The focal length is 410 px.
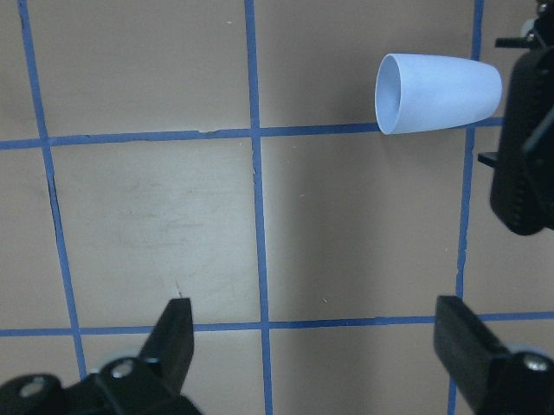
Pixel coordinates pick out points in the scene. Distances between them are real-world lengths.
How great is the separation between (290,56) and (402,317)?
33.7 cm

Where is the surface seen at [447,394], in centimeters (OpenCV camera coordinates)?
(21.3, 24.7, 52.7)

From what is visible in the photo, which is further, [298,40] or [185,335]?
[298,40]

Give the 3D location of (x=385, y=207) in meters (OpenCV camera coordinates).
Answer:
(0.118, 0.001, 0.471)

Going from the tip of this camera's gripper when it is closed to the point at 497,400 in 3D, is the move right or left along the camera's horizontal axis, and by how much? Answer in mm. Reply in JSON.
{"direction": "right", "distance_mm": 30}

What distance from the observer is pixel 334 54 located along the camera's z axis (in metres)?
0.43

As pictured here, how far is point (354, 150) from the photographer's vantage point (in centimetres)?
45.7

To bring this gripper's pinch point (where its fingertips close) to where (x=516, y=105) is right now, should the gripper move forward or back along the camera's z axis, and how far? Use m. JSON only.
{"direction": "forward", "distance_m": 0.019}

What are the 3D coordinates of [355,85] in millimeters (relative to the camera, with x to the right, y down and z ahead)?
(77, -132, 441)

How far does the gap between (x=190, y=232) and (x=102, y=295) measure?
0.460 ft

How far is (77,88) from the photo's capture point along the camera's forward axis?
0.44m

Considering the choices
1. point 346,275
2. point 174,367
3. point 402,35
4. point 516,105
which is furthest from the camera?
point 346,275

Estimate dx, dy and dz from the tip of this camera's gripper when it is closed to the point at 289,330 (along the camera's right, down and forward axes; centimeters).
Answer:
(-0.5, 11.8, 34.9)

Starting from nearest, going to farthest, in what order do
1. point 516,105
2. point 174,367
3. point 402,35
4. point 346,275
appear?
point 174,367, point 516,105, point 402,35, point 346,275

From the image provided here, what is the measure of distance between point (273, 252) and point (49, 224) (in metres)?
0.27

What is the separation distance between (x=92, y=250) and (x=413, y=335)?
16.09 inches

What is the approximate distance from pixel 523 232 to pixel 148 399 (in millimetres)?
169

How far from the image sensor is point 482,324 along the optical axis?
0.12 meters

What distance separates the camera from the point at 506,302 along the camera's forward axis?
49.6 cm

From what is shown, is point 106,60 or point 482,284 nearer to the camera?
point 106,60

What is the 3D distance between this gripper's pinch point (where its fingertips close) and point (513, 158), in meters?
0.11

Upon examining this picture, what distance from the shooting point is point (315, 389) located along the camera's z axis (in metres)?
0.53

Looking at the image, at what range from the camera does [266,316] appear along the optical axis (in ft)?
1.66

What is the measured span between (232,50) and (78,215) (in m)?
0.26

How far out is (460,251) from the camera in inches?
18.98

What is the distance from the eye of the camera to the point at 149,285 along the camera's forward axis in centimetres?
49.7

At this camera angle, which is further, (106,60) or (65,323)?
(65,323)
